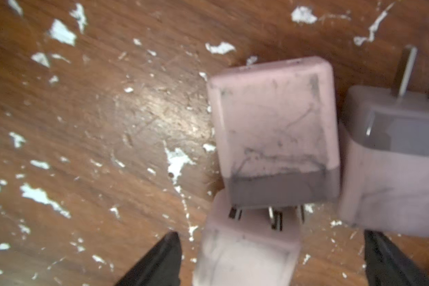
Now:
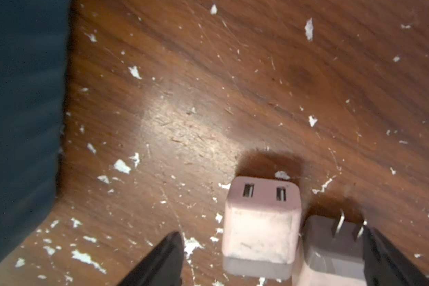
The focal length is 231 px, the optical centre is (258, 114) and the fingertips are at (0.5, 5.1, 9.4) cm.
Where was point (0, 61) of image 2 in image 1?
out of view
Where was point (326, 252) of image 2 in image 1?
[389, 111]
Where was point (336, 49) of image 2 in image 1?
out of view
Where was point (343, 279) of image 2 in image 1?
[425, 163]
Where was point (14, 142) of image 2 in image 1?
out of view
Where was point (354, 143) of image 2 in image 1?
out of view
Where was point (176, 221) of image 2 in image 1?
[151, 121]
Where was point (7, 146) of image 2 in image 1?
out of view
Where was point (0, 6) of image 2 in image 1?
out of view
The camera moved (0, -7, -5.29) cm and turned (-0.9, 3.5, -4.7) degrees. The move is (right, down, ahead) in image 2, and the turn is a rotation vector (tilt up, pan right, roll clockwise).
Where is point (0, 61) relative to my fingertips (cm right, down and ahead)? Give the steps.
Same point in image 1: out of view, so can't triangulate
Depth by eye ≈ 8.8 cm
Right of the camera = (x − centre x) × depth / focal length = (0 − 258) × 8.8 / 231 = -9.8 cm
Down from the camera = (y − centre y) × depth / focal length = (61 − 114) × 8.8 / 231 = -2.0 cm
From the fingertips = (right, down, depth) − fingertips = (-9.8, -2.0, 8.8) − (0.5, 5.1, 9.4) = (-10.3, -7.1, -0.6) cm
Between the fingers? no
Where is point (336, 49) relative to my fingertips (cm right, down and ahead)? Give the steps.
Same point in image 1: out of view, so can't triangulate
Depth by eye ≈ 11.8 cm
Right of the camera ≈ 4.0 cm
Down from the camera ≈ -3.1 cm
From the fingertips = (right, down, depth) − fingertips = (4.0, -3.1, 11.8) − (0.5, 5.1, 9.4) = (3.5, -8.2, 2.4) cm
Between the fingers? no
